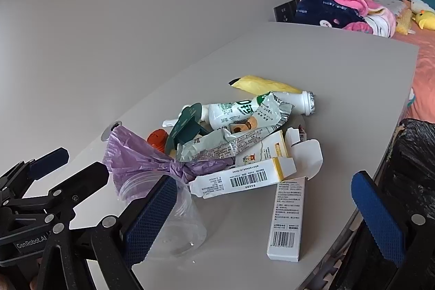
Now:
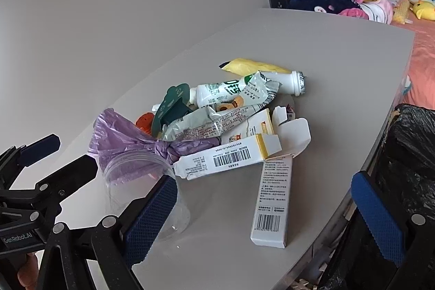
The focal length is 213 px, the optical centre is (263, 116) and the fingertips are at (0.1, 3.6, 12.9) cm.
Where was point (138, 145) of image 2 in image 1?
[153, 163]
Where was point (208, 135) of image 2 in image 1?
[223, 156]
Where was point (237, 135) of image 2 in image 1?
[251, 155]
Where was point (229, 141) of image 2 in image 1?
[243, 161]
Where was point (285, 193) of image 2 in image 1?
[298, 211]
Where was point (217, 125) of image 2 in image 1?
[232, 146]
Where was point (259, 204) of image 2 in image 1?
[274, 222]
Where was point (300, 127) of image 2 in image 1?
[312, 148]
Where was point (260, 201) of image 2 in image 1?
[275, 219]
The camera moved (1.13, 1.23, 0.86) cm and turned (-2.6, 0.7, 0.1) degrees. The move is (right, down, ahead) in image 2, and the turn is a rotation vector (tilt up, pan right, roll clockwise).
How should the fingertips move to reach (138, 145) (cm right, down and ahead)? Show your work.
Match in image 1: (153, 163)
Lens distortion: too large to triangulate
Depth ≈ 20.6 cm
Right of the camera ≈ -14.0 cm
Down from the camera ≈ 3.2 cm
From the fingertips = (right, down, depth) − fingertips = (-14.0, 3.2, 20.6) − (0.1, 3.6, 12.9) = (-14.1, -0.4, 7.7) cm
Between the fingers? no
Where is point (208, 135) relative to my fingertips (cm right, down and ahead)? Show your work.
Match in image 1: (223, 156)
Lens distortion: small
Corrected for the turn = (223, 156) rotated by (2.6, -0.7, -0.1) degrees = (221, 146)
Disparity in x = 221 − 208 = 13 px
Pixels from centre = 221 − 263 = -42 px
Depth = (focal length × move right − pixels from centre × move ahead) ÷ disparity = (213 × 1.13 − (-42) × 0.86) ÷ 13 = (240.69 − (-36.12)) ÷ 13 = 276.81 ÷ 13 = 21.3 cm
Right of the camera ≈ -5.7 cm
Down from the camera ≈ 2.0 cm
From the fingertips = (right, down, depth) − fingertips = (-5.7, 2.0, 21.3) − (0.1, 3.6, 12.9) = (-5.8, -1.6, 8.4) cm
Between the fingers? no
